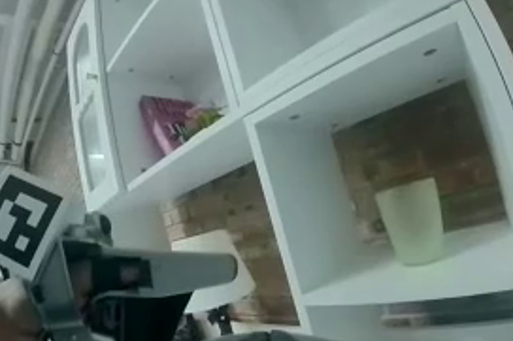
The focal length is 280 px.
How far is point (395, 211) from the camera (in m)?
0.320
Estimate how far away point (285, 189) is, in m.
0.374
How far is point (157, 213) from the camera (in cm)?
95.8
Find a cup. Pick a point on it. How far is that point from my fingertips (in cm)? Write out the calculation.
Where the fingertips would meet: pixel (254, 328), depth ≈ 10.7 cm
Cup: pixel (408, 219), depth ≈ 31.0 cm
Forward = object depth − fingertip depth = 31.0 − 10.7 = 20.3 cm
Right of the fingertips ≈ 16.4 cm
Down from the fingertips ≈ -2.5 cm
Straight-line distance = √(forward² + right² + down²) = √(20.3² + 16.4² + (-2.5)²) = 26.2 cm
